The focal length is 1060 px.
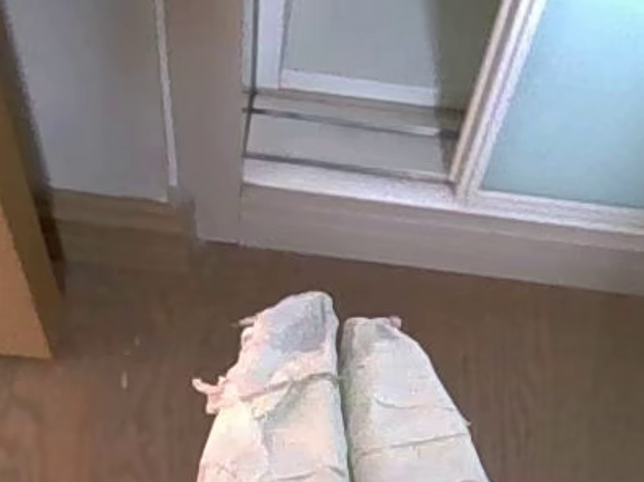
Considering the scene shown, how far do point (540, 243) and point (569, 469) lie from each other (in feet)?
0.56

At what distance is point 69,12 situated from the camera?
2.040 ft

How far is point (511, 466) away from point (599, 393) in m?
0.10

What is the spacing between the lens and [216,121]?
0.72m

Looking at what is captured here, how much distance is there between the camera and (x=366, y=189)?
80.4cm

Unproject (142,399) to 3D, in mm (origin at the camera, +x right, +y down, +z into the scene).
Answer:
(-133, 118, 770)

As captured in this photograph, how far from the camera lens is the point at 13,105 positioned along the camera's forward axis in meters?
0.69

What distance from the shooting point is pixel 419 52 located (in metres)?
0.87

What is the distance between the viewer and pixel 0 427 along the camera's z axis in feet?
2.45

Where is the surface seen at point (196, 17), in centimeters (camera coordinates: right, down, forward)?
(-7.4, -12.8, 63.4)

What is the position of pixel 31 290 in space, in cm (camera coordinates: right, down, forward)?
(-18.8, 3.2, 67.6)

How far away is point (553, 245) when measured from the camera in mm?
820

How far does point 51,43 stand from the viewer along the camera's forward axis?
642 millimetres

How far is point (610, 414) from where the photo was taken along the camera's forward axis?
0.80m
